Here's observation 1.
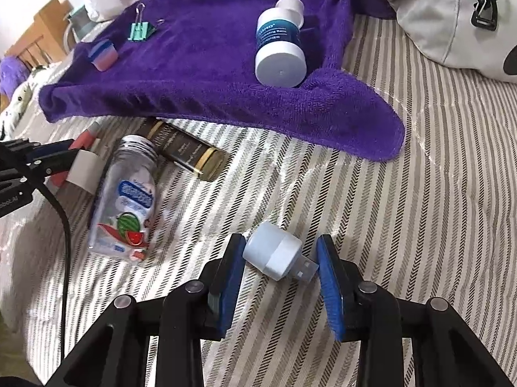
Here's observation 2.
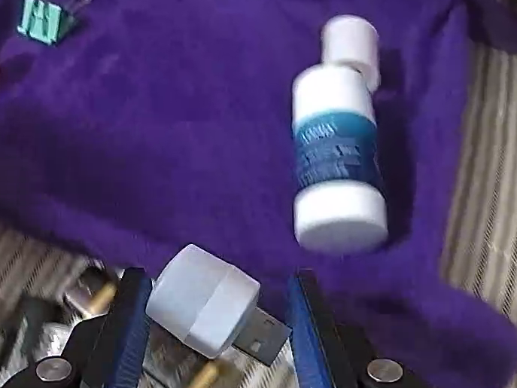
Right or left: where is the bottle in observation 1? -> left
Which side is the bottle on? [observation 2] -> right
